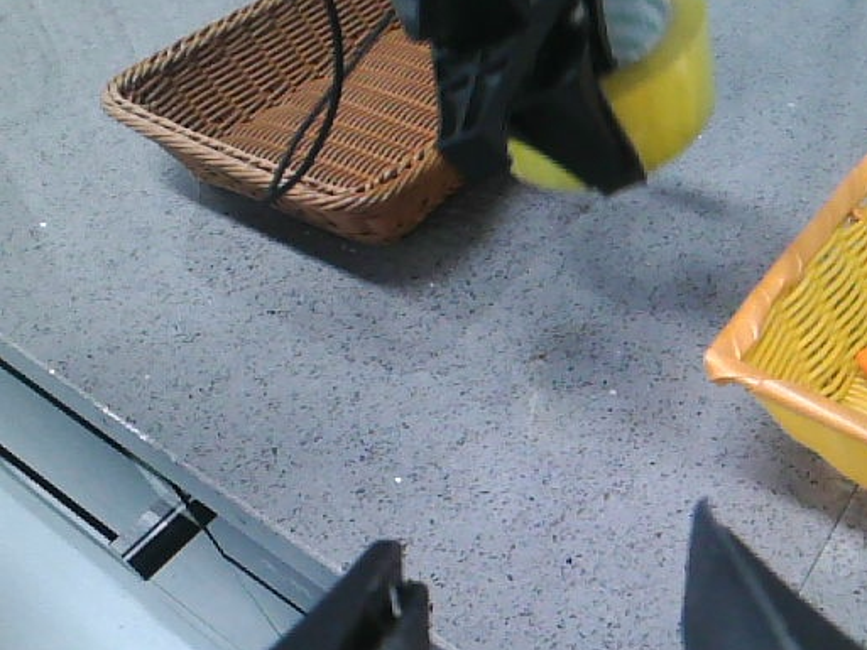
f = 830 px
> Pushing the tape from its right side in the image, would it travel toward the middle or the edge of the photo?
the middle
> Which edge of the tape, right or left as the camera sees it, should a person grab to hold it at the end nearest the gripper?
left
